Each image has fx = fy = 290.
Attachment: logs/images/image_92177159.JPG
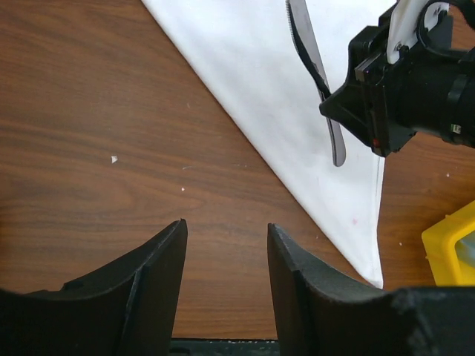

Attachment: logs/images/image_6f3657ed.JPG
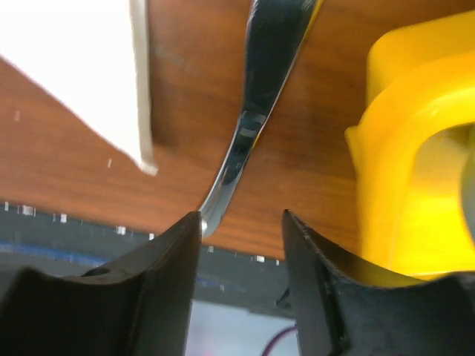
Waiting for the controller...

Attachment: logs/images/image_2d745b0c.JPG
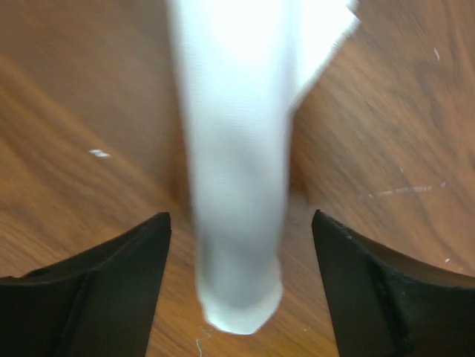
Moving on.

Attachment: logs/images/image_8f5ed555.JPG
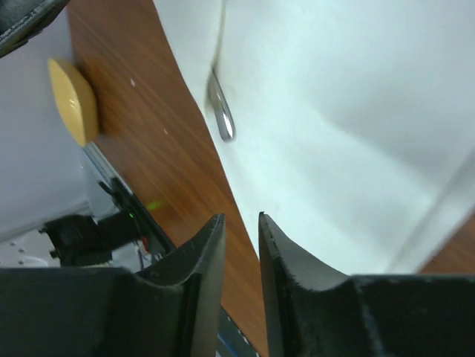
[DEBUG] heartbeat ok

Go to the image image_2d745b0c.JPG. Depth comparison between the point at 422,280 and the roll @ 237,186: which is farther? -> The roll @ 237,186 is further.
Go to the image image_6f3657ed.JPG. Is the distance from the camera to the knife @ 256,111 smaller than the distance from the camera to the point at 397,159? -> no
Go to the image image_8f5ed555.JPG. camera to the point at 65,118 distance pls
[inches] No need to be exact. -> Around 23 inches.
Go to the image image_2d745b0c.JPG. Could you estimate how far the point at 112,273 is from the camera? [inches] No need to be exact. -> I'd estimate 3 inches.
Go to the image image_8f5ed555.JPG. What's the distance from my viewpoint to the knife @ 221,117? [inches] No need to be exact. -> I'd estimate 11 inches.
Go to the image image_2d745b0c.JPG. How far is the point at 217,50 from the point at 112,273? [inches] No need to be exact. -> It's about 3 inches.
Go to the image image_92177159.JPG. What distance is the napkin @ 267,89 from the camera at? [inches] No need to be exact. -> 15 inches, roughly.
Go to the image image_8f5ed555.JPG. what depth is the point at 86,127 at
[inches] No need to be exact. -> Around 20 inches.
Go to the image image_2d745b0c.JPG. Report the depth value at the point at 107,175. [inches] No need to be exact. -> About 6 inches from the camera.
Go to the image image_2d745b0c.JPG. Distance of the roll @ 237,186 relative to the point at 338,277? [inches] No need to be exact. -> Roughly 2 inches.
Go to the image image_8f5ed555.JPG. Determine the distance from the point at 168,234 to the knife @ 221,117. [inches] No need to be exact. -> About 11 inches.
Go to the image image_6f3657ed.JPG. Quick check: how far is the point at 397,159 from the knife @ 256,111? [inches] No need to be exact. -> ~3 inches
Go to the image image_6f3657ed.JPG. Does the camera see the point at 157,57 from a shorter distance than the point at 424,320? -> no
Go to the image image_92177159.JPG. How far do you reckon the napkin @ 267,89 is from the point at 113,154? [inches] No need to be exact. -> Close to 8 inches.
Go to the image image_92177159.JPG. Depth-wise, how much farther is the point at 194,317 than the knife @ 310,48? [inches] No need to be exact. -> Estimated 4 inches.
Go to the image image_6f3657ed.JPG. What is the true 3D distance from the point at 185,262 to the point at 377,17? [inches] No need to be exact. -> 5 inches
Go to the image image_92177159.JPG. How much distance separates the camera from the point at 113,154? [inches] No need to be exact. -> Around 13 inches.
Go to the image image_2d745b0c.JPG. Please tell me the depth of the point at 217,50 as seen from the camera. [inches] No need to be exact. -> Roughly 4 inches.
